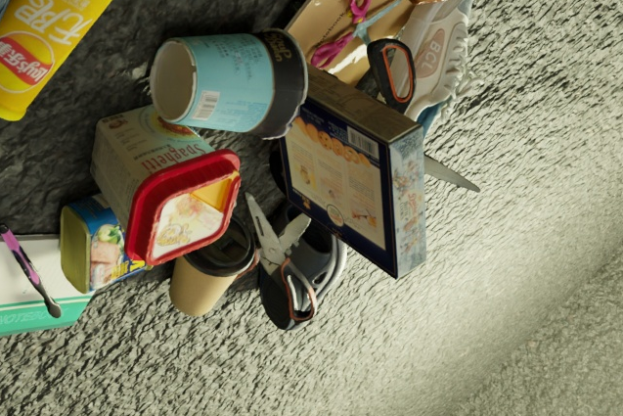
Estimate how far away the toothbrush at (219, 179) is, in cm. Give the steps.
Edge pixels: (214, 148), (214, 209)
Actual size across the line of sight ≈ 6.9 cm
Size in the image = 209 - 148 = 61 px
Focal length ≈ 900 px
Distance = focal length · actual size / size in the image = 900 · 6.9 / 61 = 101.8 cm
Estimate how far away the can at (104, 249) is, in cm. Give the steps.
Edge pixels: (64, 206), (115, 281)
Actual size across the line of sight ≈ 9.4 cm
Size in the image = √((115 - 64)² + (281 - 206)²) = 91 px
Distance = focal length · actual size / size in the image = 900 · 9.4 / 91 = 93.0 cm
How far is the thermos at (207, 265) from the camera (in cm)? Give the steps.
Edge pixels: (173, 305), (249, 229)
Actual size across the line of sight ≈ 12.9 cm
Size in the image = √((249 - 173)² + (305 - 229)²) = 107 px
Distance = focal length · actual size / size in the image = 900 · 12.9 / 107 = 108.5 cm
